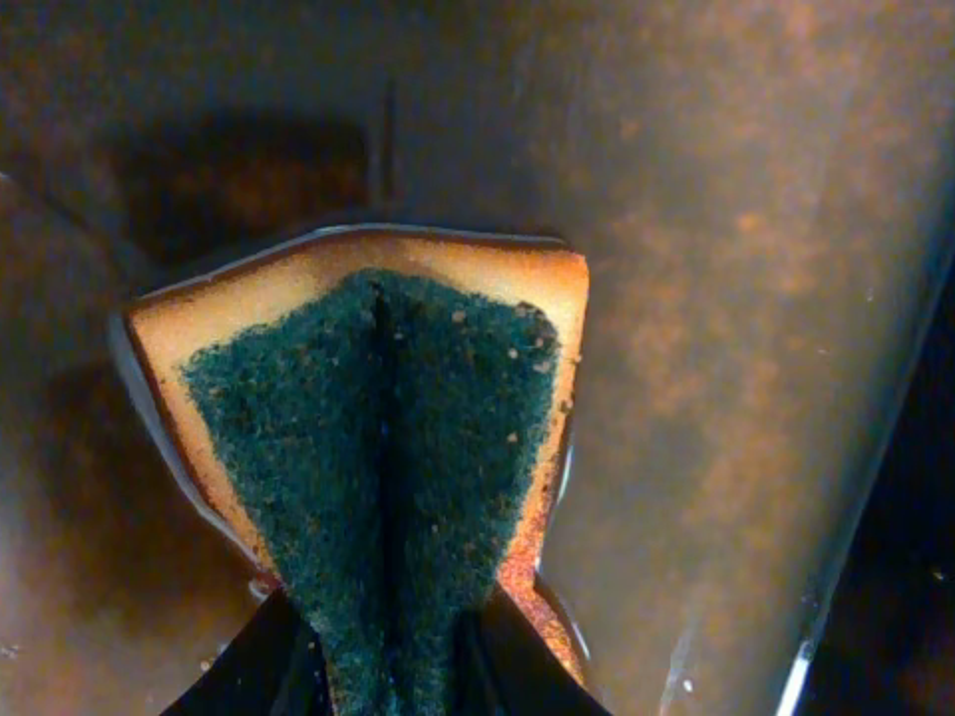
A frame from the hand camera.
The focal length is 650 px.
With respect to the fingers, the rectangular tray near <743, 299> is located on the right.
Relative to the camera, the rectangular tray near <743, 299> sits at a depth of 0.104 m.
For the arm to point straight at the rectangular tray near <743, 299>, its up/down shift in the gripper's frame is 0.035 m up.
